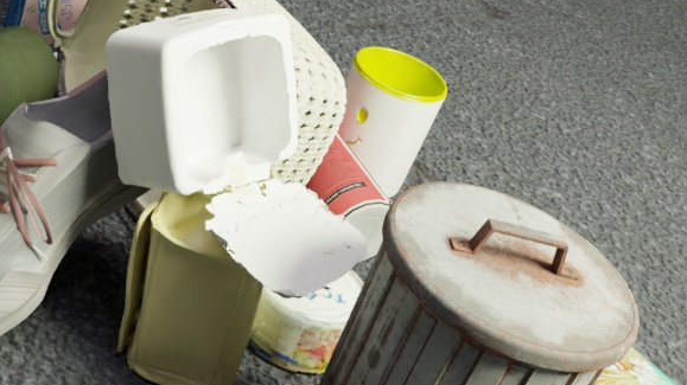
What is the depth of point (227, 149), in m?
0.583
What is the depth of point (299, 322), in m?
0.719
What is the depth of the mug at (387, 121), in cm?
93.6
